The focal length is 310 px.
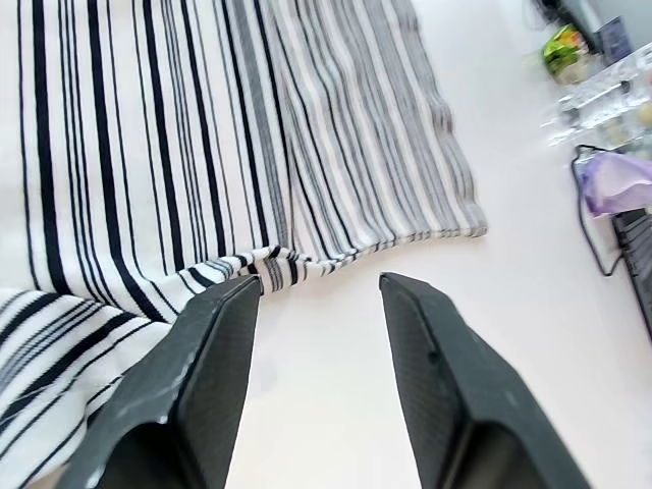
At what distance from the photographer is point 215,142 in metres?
0.15

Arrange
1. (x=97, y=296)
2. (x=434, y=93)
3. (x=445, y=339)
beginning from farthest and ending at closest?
(x=434, y=93) → (x=97, y=296) → (x=445, y=339)

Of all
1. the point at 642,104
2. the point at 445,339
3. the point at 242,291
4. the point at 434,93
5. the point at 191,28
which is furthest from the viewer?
the point at 642,104

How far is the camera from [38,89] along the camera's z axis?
4.59 inches

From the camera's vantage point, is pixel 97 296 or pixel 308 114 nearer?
pixel 97 296

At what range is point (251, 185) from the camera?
15.8 cm

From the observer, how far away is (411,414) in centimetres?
7.3

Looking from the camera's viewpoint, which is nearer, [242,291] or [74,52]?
[242,291]

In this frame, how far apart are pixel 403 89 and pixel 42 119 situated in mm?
235

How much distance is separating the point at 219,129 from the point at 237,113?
0.051ft

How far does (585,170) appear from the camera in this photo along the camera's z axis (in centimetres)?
45.7

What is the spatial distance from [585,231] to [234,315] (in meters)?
0.50

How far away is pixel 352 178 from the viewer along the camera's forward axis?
200mm

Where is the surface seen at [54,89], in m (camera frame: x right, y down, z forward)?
(-0.106, -0.068, 0.120)

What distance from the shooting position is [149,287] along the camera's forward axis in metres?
0.12

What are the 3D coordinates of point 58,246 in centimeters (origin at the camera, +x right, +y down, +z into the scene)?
(-9.5, -0.6, 11.0)

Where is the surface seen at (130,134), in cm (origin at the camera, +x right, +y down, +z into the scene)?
(-8.4, -5.5, 13.3)

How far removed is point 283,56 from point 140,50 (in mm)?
81

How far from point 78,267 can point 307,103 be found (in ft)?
0.49

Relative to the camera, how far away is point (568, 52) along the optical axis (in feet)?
1.61

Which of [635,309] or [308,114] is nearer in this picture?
[308,114]

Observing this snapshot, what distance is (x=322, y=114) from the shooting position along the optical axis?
0.20 metres

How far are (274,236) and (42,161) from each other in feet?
0.30
